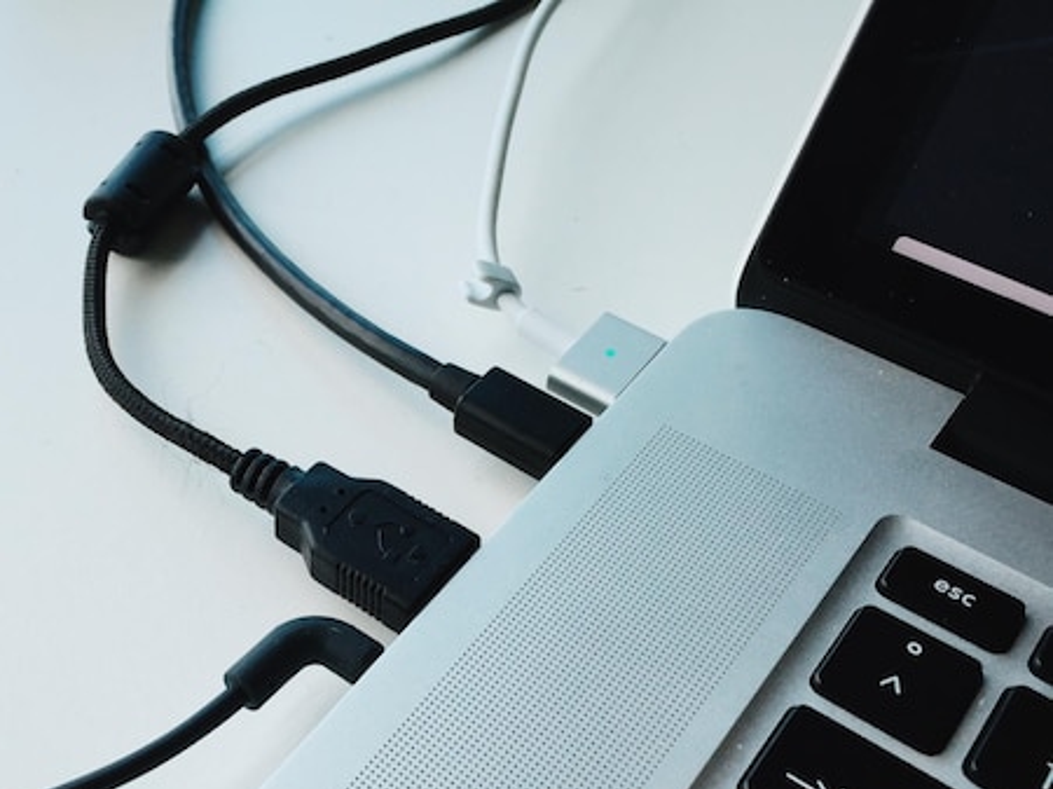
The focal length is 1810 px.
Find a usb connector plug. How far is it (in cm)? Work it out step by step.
Location: (359, 534)
Endpoints: (235, 471), (450, 579)
Size in pixels = √((450 - 235)² + (579 - 471)²) = 241 px
True size ≈ 3.0 cm
Distance = focal length × true size / size in pixels = 1810 × 3.0 / 241 = 22.5 cm
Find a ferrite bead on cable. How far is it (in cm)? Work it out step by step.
Location: (143, 190)
Endpoints: (111, 239), (183, 141)
Size in pixels = √((183 - 111)² + (239 - 141)²) = 122 px
True size ≈ 1.8 cm
Distance = focal length × true size / size in pixels = 1810 × 1.8 / 122 = 26.7 cm
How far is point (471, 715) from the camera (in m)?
0.191
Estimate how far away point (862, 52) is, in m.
0.202
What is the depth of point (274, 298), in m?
0.265
